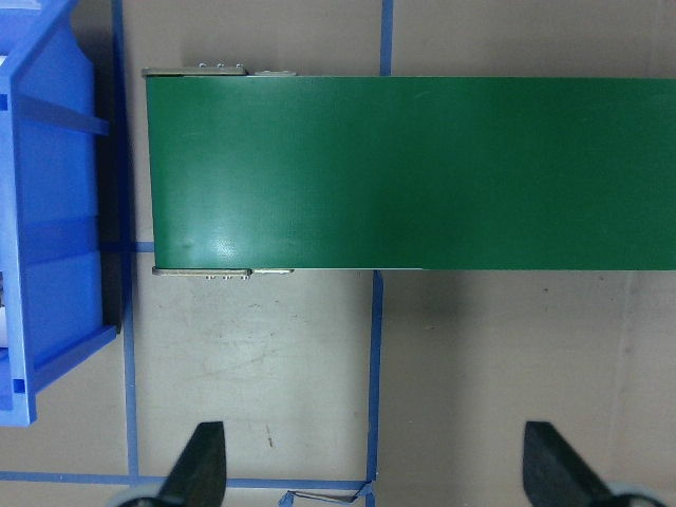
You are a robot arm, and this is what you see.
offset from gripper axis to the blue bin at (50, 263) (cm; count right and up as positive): [-23.6, 2.7]
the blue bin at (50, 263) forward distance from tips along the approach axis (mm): 217
